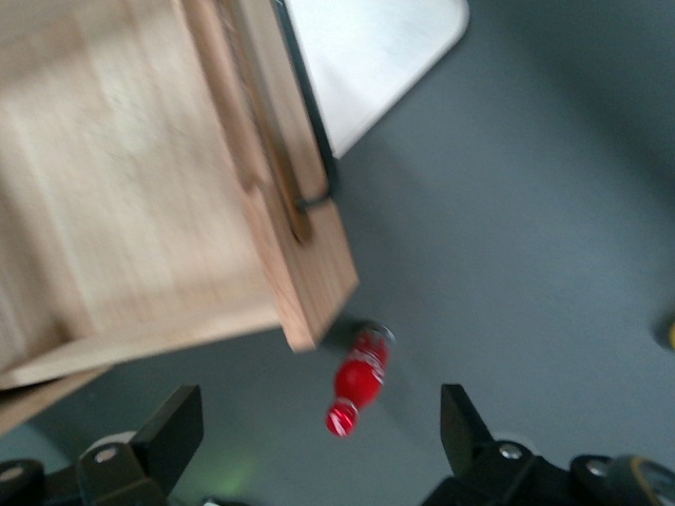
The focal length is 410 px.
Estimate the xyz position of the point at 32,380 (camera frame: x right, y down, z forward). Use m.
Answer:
(-0.247, 0.101, 0.320)

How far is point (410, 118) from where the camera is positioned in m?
0.48

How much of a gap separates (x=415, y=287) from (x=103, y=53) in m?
0.41

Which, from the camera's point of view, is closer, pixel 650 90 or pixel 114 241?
pixel 114 241

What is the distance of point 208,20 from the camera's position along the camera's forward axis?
21.7cm

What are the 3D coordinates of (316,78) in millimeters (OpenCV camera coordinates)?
(-31, -215, 497)

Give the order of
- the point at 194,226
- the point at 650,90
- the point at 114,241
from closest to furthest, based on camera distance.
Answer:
the point at 194,226, the point at 114,241, the point at 650,90

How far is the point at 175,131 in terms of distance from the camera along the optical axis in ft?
1.10

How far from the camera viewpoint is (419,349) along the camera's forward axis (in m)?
0.55

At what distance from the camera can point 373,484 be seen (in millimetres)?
615

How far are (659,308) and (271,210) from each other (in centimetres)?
48.2

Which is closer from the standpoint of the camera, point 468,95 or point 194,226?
point 194,226

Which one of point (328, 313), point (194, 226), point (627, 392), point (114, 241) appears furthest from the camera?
point (627, 392)

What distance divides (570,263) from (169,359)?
598 millimetres

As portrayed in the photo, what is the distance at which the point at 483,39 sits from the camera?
447 mm

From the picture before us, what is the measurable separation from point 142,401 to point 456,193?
0.61 meters

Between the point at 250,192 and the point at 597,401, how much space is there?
1.698ft

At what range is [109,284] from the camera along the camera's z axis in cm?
38.2

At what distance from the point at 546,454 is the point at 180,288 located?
0.51m

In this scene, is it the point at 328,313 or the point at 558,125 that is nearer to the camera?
the point at 328,313

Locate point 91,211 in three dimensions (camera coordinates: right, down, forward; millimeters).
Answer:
(-231, -39, 370)

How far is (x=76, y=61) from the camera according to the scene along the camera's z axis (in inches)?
13.63

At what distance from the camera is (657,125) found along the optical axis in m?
0.43
